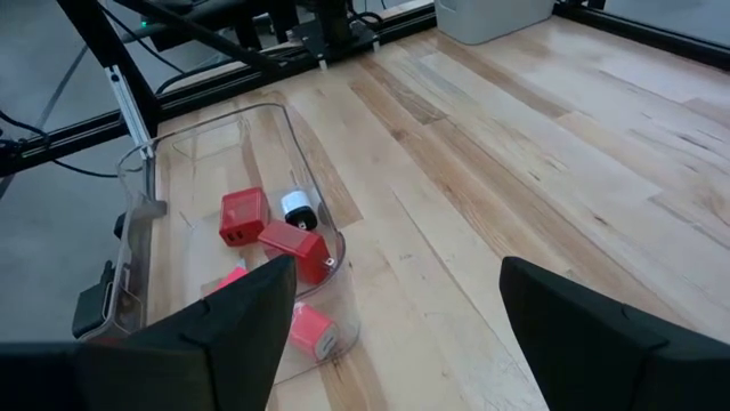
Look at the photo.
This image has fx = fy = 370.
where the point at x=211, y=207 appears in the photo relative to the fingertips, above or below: Above
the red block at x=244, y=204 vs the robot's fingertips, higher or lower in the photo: Higher
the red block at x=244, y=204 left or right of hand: Left
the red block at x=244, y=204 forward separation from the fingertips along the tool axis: 27.1 cm
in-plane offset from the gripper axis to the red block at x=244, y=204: Left 13.9 cm, then down 7.8 cm
